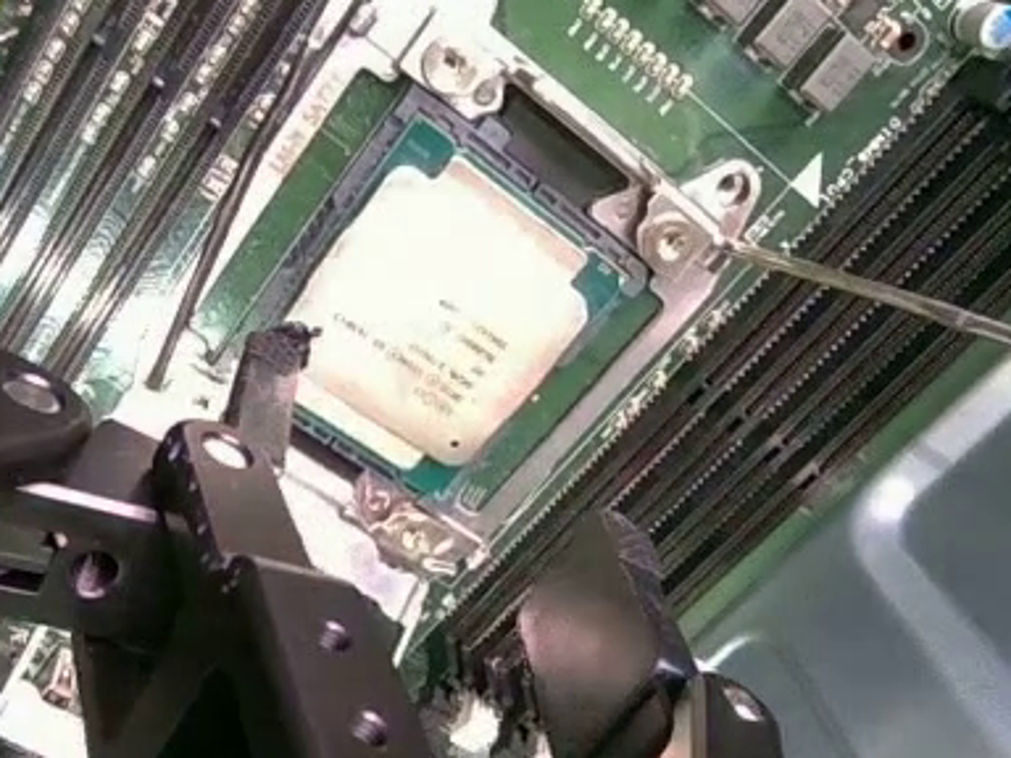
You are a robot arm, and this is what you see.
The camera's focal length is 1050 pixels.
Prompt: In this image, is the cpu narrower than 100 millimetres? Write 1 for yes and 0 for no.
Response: 1

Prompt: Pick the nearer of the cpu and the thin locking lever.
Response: The thin locking lever.

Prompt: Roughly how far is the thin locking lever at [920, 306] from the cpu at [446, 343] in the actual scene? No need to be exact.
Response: 72 millimetres.

